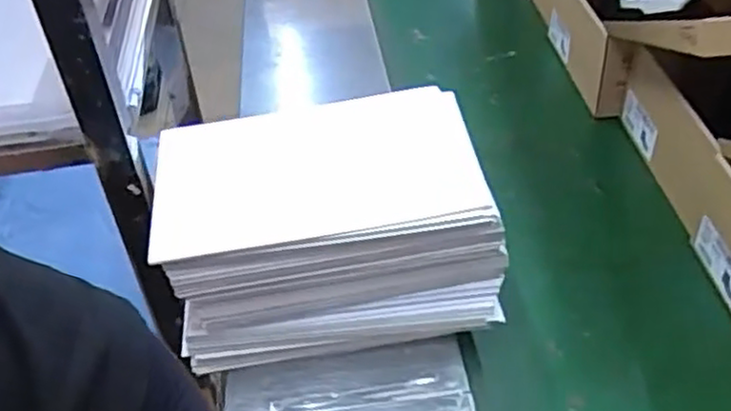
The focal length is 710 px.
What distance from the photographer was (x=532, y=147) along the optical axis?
99.3cm

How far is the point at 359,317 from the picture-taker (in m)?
0.691

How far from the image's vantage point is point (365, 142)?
0.772 m

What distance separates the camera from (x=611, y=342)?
742 mm

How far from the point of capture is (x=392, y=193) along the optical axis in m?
0.805

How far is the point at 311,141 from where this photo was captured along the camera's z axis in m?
0.784

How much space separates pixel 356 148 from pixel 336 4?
2.625 ft

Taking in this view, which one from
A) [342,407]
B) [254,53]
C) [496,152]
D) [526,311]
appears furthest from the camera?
[254,53]

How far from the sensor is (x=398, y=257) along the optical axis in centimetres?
64.4

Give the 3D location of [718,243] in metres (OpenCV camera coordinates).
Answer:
(0.380, 0.040, 0.786)

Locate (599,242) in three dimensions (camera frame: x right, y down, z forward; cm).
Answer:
(27.3, 4.3, 84.5)

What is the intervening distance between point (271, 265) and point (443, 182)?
0.810ft

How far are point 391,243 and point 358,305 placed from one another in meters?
0.088

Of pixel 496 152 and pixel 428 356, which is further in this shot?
pixel 496 152

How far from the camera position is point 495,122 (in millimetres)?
1058

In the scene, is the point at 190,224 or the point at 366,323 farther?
the point at 190,224

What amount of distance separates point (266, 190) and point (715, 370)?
495 mm

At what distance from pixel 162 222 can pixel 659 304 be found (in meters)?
0.554

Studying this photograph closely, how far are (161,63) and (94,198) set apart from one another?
448mm

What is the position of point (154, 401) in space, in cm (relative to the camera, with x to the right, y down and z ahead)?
(-9.2, 8.5, 30.8)

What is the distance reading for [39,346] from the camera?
10.65 inches

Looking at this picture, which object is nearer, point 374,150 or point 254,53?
point 374,150

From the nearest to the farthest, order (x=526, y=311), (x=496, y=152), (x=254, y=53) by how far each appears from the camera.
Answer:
(x=526, y=311), (x=496, y=152), (x=254, y=53)
